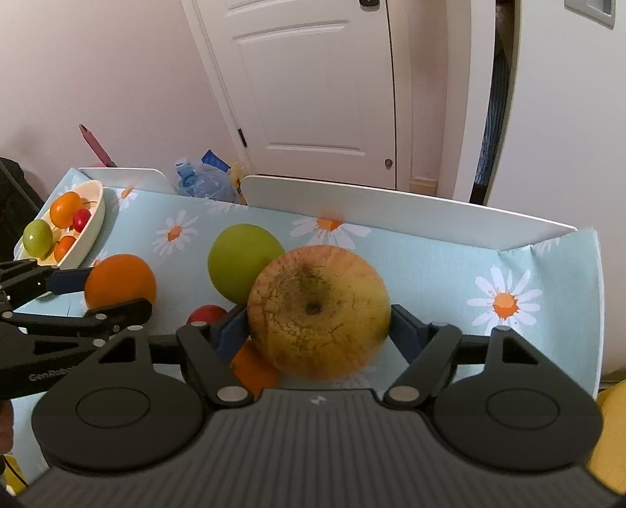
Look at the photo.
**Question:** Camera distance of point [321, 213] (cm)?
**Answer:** 23.2

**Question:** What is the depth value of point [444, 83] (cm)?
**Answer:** 83.1

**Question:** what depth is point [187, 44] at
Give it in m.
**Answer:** 0.956

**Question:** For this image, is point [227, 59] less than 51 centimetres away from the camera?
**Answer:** No.

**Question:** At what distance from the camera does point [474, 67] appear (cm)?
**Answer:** 15.9

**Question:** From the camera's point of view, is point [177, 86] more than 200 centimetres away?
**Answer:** No.

